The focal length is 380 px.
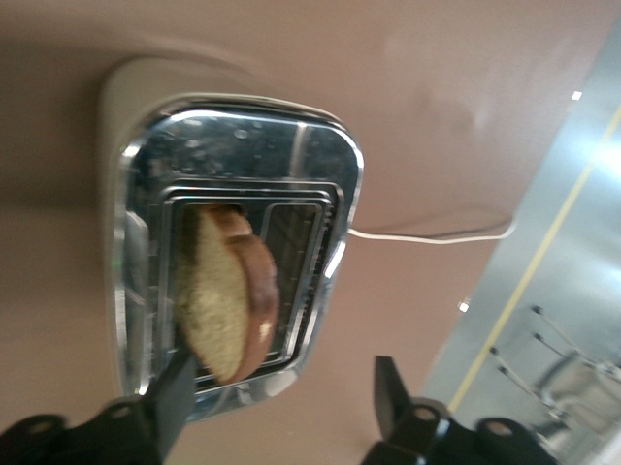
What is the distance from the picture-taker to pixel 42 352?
0.40 m

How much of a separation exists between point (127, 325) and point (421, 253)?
505 mm

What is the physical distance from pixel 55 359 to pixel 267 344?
33.3cm

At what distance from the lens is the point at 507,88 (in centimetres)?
53.8

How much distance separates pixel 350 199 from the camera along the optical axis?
25.5 cm

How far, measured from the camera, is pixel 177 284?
0.745ft

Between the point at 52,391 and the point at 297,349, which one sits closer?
the point at 297,349

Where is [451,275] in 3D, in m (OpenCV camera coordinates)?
(0.263, 0.079, 0.712)

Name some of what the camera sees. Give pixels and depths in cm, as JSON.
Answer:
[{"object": "toaster", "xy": [233, 147], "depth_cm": 19.9}]

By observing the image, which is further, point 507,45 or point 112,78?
point 507,45

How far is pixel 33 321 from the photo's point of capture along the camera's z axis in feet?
1.24

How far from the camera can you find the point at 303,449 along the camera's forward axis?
2.528ft

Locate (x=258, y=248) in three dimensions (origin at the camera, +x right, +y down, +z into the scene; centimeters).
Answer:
(-2.9, 0.8, 20.3)

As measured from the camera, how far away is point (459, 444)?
0.10 metres

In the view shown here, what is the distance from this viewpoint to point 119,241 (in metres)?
0.20

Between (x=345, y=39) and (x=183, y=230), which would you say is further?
(x=345, y=39)

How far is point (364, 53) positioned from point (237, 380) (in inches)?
13.92

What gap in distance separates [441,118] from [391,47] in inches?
5.20
